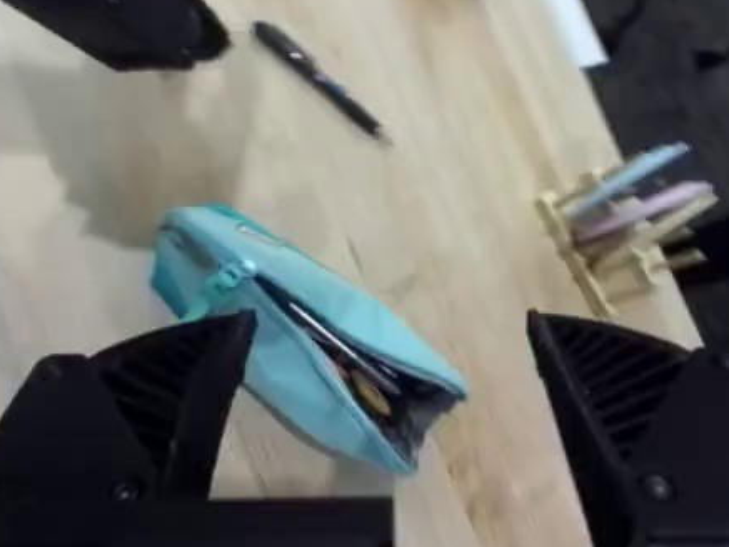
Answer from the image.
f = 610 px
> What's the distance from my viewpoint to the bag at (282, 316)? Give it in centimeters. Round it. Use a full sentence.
Seen from the camera, the bag at (282, 316) lies at a depth of 37cm.
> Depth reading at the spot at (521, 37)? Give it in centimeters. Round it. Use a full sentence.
The spot at (521, 37) lies at roughly 60cm from the camera.
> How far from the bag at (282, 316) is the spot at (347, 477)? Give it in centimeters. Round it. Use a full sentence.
Taking depth into account, the spot at (347, 477) and the bag at (282, 316) are 15cm apart.
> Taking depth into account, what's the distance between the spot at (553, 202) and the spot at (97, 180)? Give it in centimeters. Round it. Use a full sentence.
The distance of the spot at (553, 202) from the spot at (97, 180) is about 38cm.
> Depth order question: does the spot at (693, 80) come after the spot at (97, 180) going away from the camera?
Yes
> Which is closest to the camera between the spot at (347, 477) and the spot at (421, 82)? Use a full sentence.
Measured from the camera, the closer of the spot at (347, 477) and the spot at (421, 82) is the spot at (347, 477).
